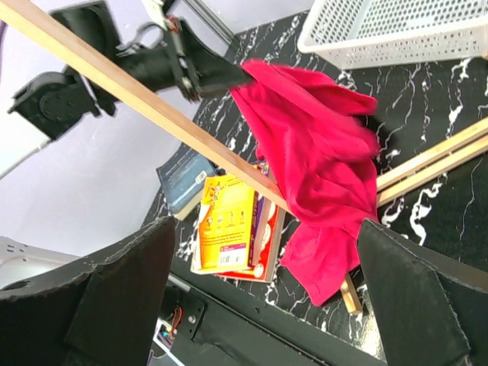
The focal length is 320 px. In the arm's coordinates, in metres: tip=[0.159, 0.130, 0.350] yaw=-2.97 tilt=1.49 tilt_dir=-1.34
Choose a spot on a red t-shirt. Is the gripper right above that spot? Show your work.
Red t-shirt: at (312, 145)
Where the gripper would land: (443, 327)
Offset right in the picture ~ -0.076 m
Offset up in the picture ~ 0.228 m
Picture right, in the arm's axes = (cos(yaw), sin(yaw)) = (cos(-2.97), sin(-2.97)) = (-0.985, -0.171)
Picture up, in the arm's axes = (-sin(yaw), cos(yaw)) = (0.171, -0.985)
Move = offset right * picture right + offset up * picture up = -0.076 * (-0.985, -0.171) + 0.228 * (0.171, -0.985) = (0.114, -0.212) m
New position = tip + move = (0.159, 0.130) + (0.114, -0.212) = (0.273, -0.082) m
Distance to move = sqrt(0.114**2 + (-0.212)**2) = 0.241 m
Lined up (within 0.02 m)? 0.241 >= 0.02, so no
